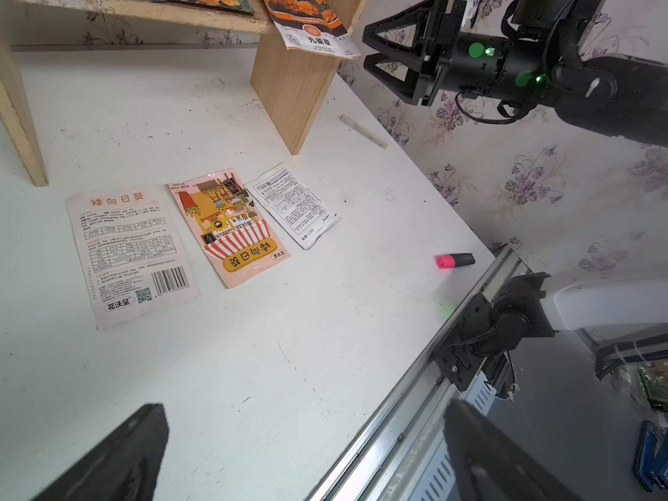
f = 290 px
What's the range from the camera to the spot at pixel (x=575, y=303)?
Its depth is about 15.7 in.

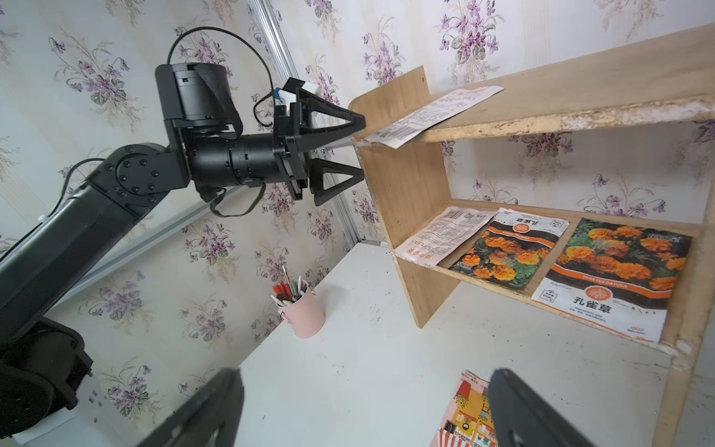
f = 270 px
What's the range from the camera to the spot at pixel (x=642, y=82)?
Its depth is about 8.6 in.

